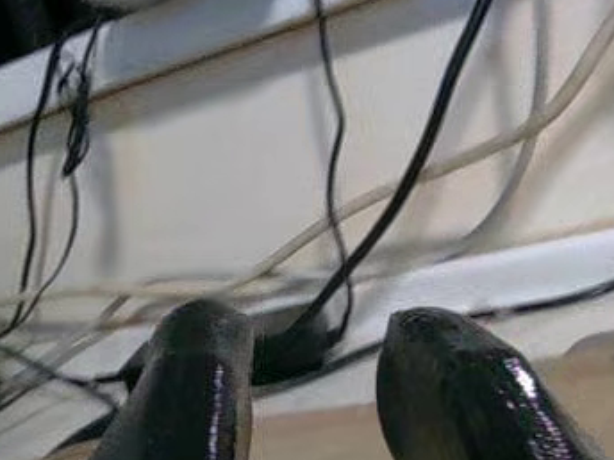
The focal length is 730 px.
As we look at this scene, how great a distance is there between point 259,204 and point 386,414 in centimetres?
39.2

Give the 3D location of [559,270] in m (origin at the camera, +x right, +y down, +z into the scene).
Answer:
(0.153, 0.025, 0.440)

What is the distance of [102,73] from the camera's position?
47.3 centimetres

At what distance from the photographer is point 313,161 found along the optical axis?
46.9 cm

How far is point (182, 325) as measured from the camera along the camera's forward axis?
0.084 meters

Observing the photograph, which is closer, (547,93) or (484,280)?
(547,93)

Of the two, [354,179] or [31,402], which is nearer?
[354,179]

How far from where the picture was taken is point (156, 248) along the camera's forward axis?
0.519 metres

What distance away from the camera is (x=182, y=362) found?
2.95 inches

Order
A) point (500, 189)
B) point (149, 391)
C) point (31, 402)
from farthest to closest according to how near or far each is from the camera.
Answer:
point (31, 402), point (500, 189), point (149, 391)

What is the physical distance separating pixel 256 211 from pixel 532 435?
42.8 cm

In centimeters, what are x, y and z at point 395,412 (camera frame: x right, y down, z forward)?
(1.2, 2.4, 9.3)

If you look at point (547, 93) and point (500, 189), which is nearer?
point (547, 93)

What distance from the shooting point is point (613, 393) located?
30.2 cm

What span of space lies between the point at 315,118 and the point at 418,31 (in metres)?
0.082

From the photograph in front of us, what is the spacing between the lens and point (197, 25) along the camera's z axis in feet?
1.463

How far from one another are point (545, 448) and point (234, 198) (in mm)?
434

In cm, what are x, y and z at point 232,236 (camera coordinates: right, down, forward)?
(-5.2, 0.5, 49.8)

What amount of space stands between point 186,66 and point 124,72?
0.041 m

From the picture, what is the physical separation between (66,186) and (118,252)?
0.206 feet

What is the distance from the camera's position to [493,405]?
7.0cm

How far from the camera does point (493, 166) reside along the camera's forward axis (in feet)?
1.437

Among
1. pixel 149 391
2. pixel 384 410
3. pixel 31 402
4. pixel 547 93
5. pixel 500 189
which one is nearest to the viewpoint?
pixel 149 391
